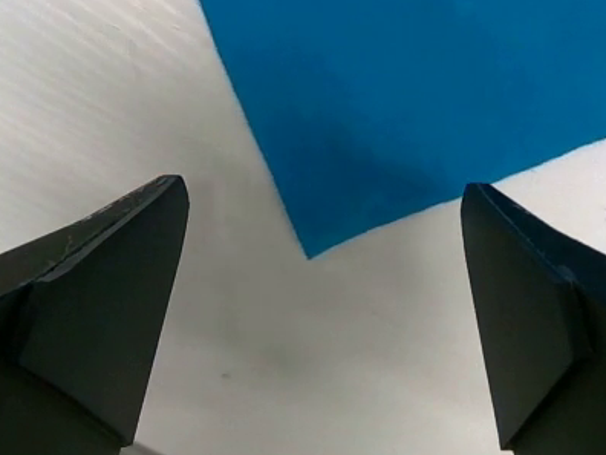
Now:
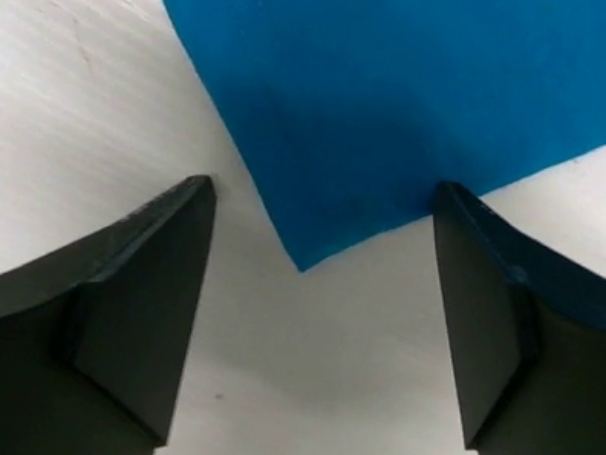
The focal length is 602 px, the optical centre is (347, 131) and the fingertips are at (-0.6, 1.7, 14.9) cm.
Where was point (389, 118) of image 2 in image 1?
[387, 130]
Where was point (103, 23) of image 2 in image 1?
[155, 46]
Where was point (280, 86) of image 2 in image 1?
[299, 100]
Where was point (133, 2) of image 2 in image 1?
[184, 29]
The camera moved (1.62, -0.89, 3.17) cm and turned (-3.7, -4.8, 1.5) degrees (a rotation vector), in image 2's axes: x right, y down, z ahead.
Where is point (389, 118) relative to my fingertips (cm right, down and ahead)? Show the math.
Match in image 1: (387, 130)
Lens distortion: small
With the camera's turn undone = (387, 130) rotated by (3.7, 4.8, -1.5) degrees = (438, 89)
Shift in x = 438 - 389 = 49 px
Pixels from centre = 438 - 347 = 91 px
Depth = (focal length × move right - pixels from centre × move ahead) / shift = (602 × 1.62 - 91 × 3.17) / 49 = (975.24 - 288.47) / 49 = 686.77 / 49 = 14.0 cm
Right of the camera = (x - centre x) × depth / focal length = (389 - 347) × 14.0 / 602 = 1.0 cm
Down from the camera = (y - centre y) × depth / focal length = (118 - 131) × 14.0 / 602 = -0.3 cm
Offset = (right, down, depth) - fingertips = (1.0, -0.3, 14.0) - (-0.6, 1.7, 14.9) = (1.6, -2.0, -0.9) cm
Between the fingers? no
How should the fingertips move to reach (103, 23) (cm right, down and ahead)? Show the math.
Match in image 1: (155, 46)
Lens distortion: small
With the camera's turn undone = (155, 46) rotated by (3.7, 4.8, -1.5) degrees = (205, 13)
Shift in x = 205 - 103 = 102 px
Pixels from centre = 205 - 347 = -142 px
Depth = (focal length × move right - pixels from centre × move ahead) / shift = (602 × 1.62 - (-142) × 3.17) / 102 = (975.24 - (-450.14)) / 102 = 1425.38 / 102 = 14.0 cm
Right of the camera = (x - centre x) × depth / focal length = (103 - 347) × 14.0 / 602 = -5.7 cm
Down from the camera = (y - centre y) × depth / focal length = (23 - 131) × 14.0 / 602 = -2.5 cm
Offset = (right, down, depth) - fingertips = (-5.7, -2.5, 14.0) - (-0.6, 1.7, 14.9) = (-5.1, -4.2, -0.9) cm
Between the fingers? no
